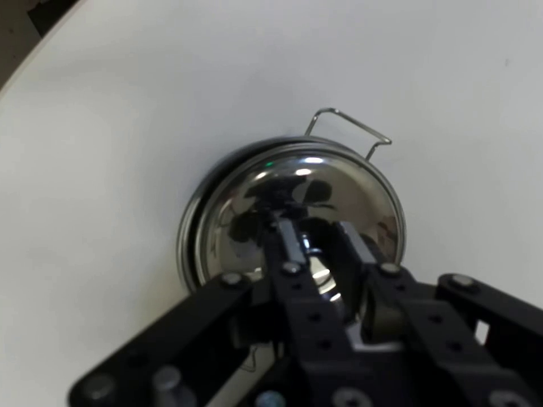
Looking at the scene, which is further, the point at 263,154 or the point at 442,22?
the point at 442,22

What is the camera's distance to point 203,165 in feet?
0.693

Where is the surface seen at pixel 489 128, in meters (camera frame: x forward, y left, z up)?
(0.235, -0.117, 0.041)

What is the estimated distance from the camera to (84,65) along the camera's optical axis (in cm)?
18.8

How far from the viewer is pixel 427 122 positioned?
0.747ft

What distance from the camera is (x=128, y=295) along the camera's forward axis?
223 mm

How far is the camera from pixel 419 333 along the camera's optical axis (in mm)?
96

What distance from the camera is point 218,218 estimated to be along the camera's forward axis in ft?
0.607

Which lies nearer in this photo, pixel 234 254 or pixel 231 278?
pixel 231 278

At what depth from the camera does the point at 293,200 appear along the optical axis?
7.41 inches

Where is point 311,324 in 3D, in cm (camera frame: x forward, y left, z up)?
(9.7, -0.9, -2.8)

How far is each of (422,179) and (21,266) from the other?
8.69 inches

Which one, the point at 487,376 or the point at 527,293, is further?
the point at 527,293

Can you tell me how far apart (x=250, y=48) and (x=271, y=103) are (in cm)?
2.8

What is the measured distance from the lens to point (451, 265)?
25.6 cm

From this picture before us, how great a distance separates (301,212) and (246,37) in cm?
8.8

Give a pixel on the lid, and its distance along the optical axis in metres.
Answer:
[353,193], 0.192 metres

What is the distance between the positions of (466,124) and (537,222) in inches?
3.12
